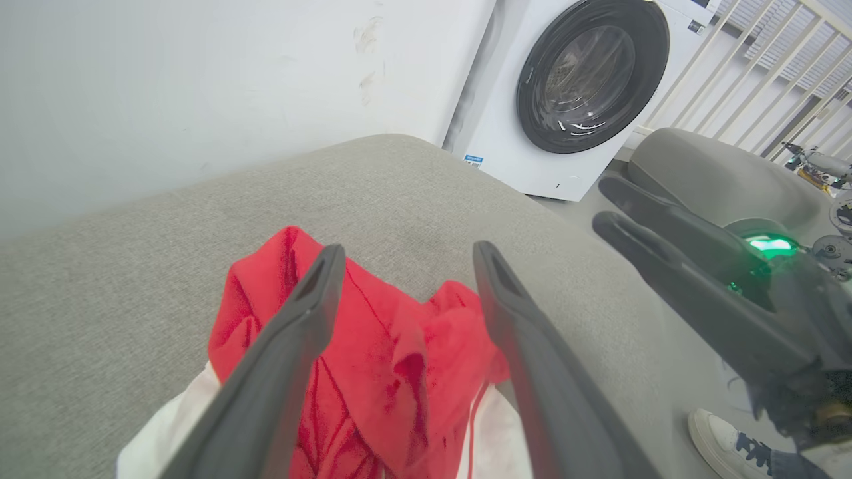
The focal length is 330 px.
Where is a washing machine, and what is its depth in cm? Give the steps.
Pixel: (578, 58)
Opposite edges: (481, 42), (650, 108)
Size in the image = sqrt((650 - 481)^2 + (108 - 42)^2) = 181 px
Real size: about 57.0 cm
Depth = focal length * real size / size in the image = 330 * 57.0 / 181 = 103.9 cm
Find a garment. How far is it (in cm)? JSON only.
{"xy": [403, 368], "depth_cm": 16.9}
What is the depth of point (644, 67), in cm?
99.8
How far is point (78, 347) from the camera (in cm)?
17.6
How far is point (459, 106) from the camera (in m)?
1.150
